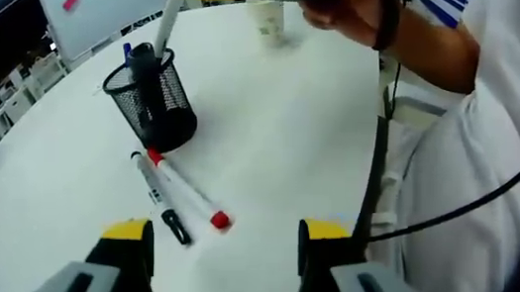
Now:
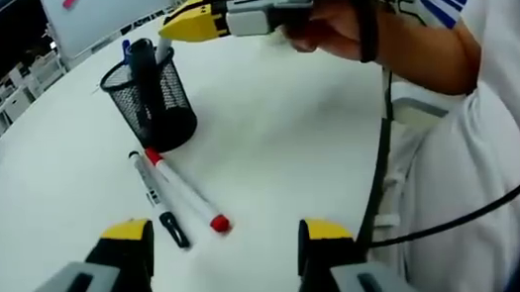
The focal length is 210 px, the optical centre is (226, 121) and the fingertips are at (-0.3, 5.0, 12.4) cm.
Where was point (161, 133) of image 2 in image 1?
[163, 133]
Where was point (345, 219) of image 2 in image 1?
[343, 218]
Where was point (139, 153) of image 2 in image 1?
[141, 154]
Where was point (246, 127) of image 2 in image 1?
[247, 126]
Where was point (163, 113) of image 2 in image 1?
[164, 114]
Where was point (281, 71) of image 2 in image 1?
[282, 71]
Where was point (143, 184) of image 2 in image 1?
[145, 183]
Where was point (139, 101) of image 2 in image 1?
[140, 103]
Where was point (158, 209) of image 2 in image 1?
[160, 207]
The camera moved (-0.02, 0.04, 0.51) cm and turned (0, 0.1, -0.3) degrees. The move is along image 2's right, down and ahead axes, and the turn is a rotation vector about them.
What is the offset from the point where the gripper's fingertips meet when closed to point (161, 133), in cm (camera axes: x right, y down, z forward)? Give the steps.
Same point in image 1: (163, 133)
Lens distortion: small
With the camera's turn undone = (163, 133) rotated by (0, -0.1, 0.3) degrees = (163, 133)
Parallax in x = 163 - 161 = 2 px, too small to triangulate
Estimated depth ≈ 22.2 cm
Right of the camera = (x - centre x) × depth / focal length = (161 - 226) × 22.2 / 210 = -6.9 cm
Down from the camera = (y - centre y) × depth / focal length = (133 - 121) × 22.2 / 210 = 1.3 cm
From the fingertips = (right, down, depth) - fingertips = (-6.9, 1.3, 22.2) - (-0.3, 5.0, 12.4) = (-6.6, -3.7, 9.8) cm
Between the fingers? no
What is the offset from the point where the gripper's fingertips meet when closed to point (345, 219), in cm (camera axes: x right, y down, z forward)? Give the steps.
Same point in image 1: (343, 218)
Lens distortion: too large to triangulate
Estimated depth ≈ 13.1 cm
Right of the camera ≈ 9.3 cm
Down from the camera ≈ 7.6 cm
From the fingertips = (right, down, depth) - fingertips = (9.3, 7.6, 13.1) - (-0.3, 5.0, 12.4) = (9.6, 2.6, 0.7) cm
Between the fingers? no
